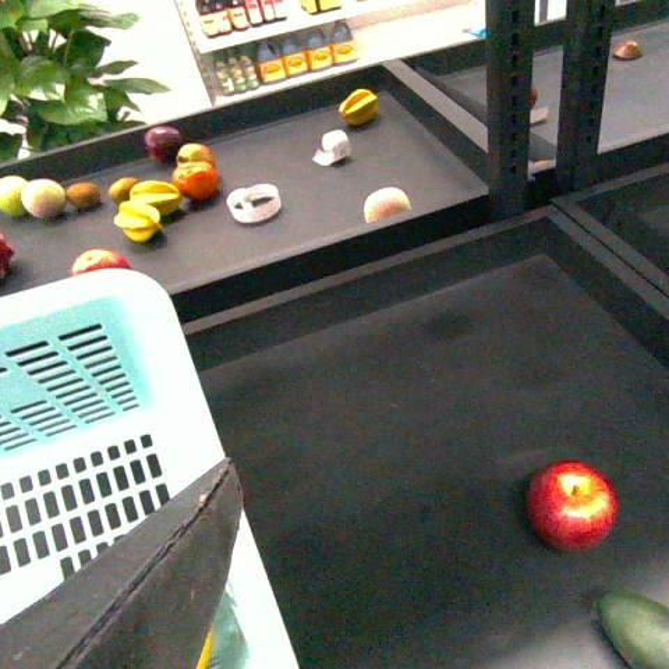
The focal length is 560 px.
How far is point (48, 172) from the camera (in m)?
1.22
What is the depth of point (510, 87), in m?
0.71
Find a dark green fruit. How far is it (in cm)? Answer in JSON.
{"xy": [654, 629], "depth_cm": 43.2}
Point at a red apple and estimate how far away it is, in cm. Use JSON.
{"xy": [572, 505], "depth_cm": 49.4}
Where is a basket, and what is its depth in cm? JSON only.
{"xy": [81, 406], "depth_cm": 40.2}
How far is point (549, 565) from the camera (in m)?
0.52
